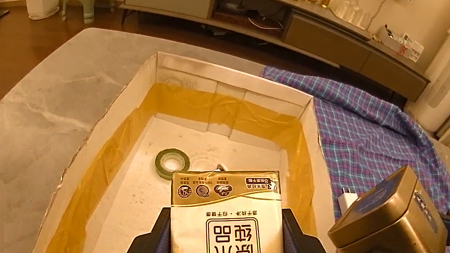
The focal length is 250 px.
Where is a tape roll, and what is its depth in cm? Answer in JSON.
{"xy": [164, 155], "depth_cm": 35.1}
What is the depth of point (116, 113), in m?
0.25
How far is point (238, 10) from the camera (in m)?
1.52
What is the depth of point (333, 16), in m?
1.40
